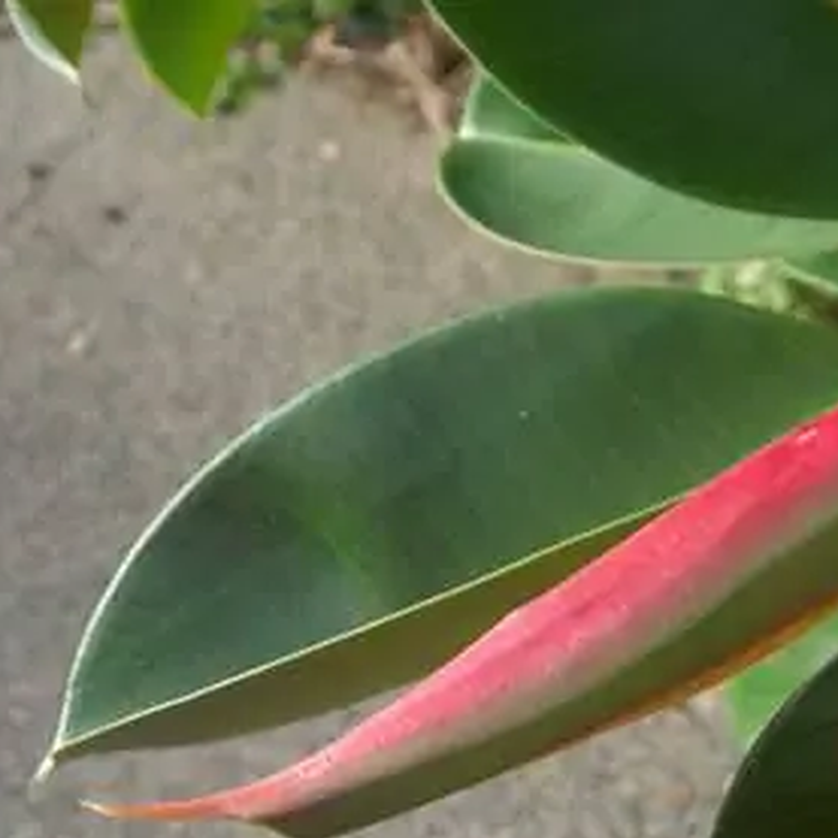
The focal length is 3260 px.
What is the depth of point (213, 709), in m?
0.517
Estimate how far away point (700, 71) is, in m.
0.551
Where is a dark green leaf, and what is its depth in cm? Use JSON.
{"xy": [428, 506], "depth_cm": 54.2}
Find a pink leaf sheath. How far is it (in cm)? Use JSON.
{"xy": [633, 597], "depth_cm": 42.7}
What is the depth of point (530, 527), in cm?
54.2
